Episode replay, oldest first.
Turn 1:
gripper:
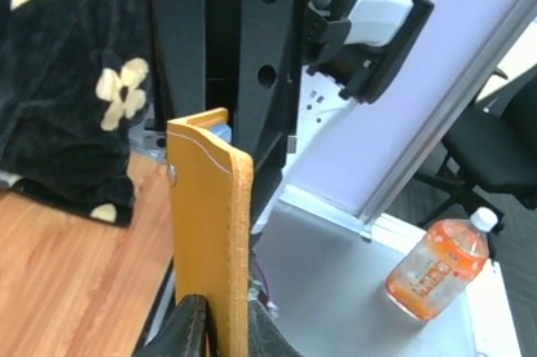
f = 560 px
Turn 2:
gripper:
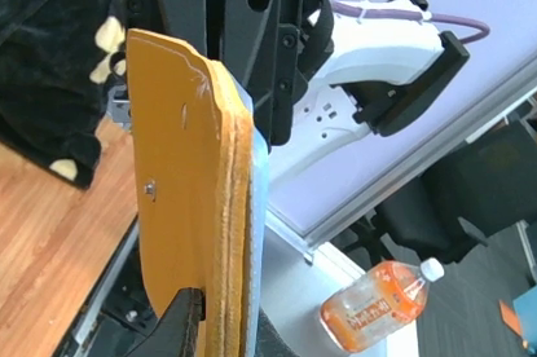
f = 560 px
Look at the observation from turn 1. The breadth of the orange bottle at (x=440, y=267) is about 89 mm.
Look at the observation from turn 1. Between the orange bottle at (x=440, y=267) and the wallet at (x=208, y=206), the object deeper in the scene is the orange bottle.
